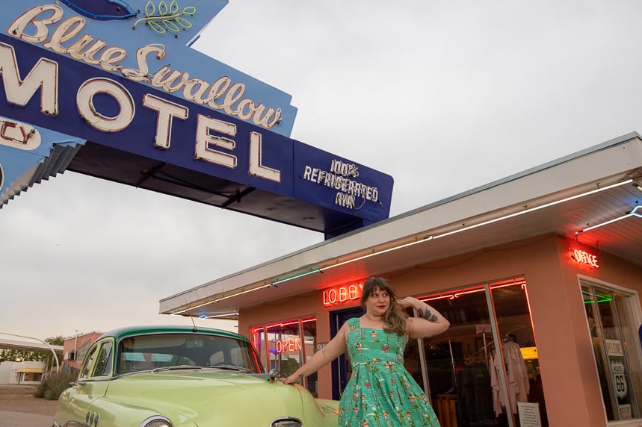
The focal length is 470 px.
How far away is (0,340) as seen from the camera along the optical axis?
84.4 feet

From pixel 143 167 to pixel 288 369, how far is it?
5694mm

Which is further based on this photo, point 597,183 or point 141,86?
point 141,86

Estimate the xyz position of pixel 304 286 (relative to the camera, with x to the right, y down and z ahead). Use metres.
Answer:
(-0.34, 1.34, 8.66)

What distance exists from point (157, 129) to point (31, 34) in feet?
6.46

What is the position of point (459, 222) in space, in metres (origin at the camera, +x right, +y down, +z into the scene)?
(1.50, 0.11, 5.47)

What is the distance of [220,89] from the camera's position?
7473 mm

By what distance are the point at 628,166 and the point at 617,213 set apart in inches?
54.4

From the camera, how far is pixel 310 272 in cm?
762

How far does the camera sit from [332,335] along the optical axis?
27.9ft

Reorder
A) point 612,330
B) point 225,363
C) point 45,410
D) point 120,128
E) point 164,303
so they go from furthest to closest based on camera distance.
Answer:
point 45,410, point 164,303, point 612,330, point 120,128, point 225,363

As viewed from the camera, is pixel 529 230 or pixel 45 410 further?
pixel 45 410

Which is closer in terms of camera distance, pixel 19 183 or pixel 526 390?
pixel 19 183

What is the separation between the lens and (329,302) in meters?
8.68

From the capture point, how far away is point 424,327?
315 cm

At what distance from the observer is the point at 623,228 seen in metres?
6.02

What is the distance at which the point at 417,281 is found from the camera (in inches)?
291

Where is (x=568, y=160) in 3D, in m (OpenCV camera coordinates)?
(2.26, -0.48, 4.69)

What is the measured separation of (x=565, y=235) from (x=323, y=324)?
4.33 m

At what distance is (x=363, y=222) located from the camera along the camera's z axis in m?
8.64

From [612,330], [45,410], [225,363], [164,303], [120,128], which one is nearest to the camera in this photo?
[225,363]

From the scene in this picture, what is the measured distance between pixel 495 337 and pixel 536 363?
0.84 metres

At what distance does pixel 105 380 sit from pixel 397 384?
2322 mm
